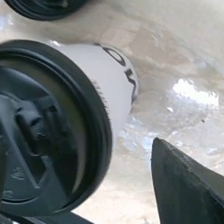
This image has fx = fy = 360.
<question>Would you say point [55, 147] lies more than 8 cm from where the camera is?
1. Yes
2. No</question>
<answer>1.</answer>
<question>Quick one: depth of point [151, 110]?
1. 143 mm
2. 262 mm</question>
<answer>2.</answer>
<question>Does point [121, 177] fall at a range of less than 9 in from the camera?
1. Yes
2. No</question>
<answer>2.</answer>
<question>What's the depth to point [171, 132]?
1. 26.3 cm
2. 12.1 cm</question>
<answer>1.</answer>
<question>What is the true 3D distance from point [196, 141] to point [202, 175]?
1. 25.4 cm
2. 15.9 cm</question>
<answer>2.</answer>
